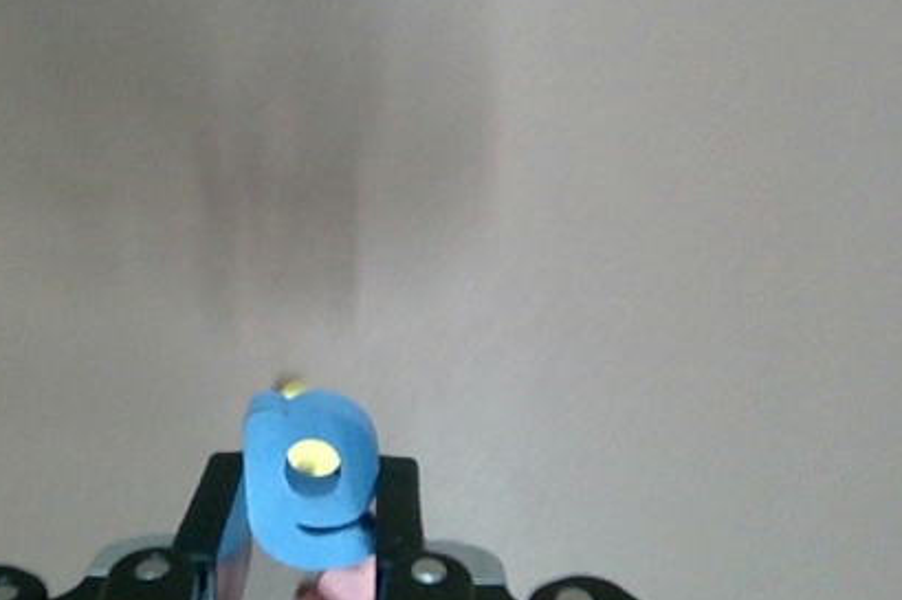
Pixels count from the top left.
[request] Determine whether the blue rounded letter is narrower than 0.4 in.
[reply] No.
[request] Determine the length of the blue rounded letter. Answer in inches. Just the number.
[reply] 1.3
